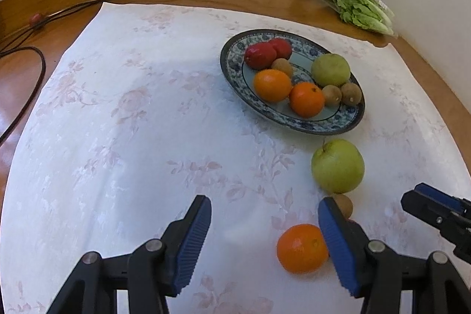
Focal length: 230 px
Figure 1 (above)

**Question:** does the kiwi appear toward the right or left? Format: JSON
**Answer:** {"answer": "right"}

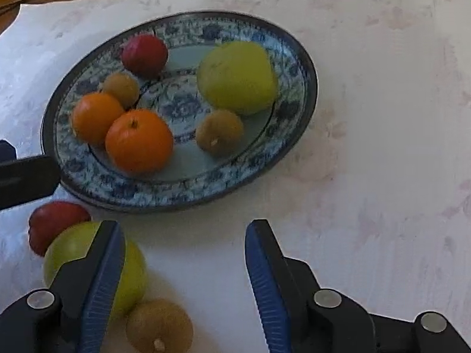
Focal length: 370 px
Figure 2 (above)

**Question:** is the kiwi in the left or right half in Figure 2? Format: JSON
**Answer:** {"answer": "left"}

